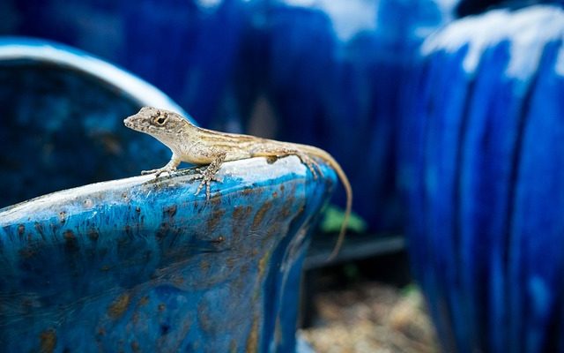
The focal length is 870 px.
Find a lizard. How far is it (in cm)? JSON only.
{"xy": [226, 151], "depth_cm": 26.7}
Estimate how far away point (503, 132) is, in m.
0.334
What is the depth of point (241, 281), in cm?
21.6
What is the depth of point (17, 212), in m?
0.188
